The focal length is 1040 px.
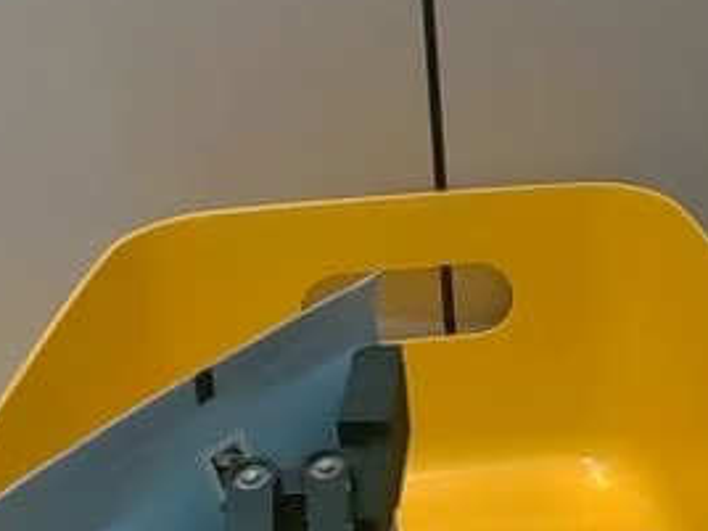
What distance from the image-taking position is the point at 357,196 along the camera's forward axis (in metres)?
0.392

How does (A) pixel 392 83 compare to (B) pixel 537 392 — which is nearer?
(A) pixel 392 83

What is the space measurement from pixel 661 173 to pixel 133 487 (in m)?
0.279

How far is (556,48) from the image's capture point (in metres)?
0.369

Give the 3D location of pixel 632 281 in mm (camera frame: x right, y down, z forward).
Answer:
(105, 6, 385)

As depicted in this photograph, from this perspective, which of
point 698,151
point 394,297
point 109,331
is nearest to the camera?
point 109,331

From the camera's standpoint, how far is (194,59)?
37.0 centimetres

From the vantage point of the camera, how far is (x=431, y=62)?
372mm

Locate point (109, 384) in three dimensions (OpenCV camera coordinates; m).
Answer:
(-0.076, 0.037, 0.356)

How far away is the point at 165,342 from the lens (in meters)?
0.397

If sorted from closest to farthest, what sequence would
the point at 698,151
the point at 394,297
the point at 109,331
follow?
the point at 109,331
the point at 698,151
the point at 394,297

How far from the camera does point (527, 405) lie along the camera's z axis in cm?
41.8

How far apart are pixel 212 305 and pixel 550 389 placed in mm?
135

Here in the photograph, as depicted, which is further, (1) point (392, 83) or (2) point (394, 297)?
(2) point (394, 297)

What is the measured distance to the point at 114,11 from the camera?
1.191ft

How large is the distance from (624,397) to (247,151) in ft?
0.568

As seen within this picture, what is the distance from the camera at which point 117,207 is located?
0.391 metres

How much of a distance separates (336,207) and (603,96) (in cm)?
10.7

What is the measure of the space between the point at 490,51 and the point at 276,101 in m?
0.078

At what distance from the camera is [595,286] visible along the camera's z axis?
15.59 inches

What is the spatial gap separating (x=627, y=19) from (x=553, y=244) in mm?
89

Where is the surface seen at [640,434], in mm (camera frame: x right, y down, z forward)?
(112, 66, 400)

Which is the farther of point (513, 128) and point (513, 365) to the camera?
point (513, 365)
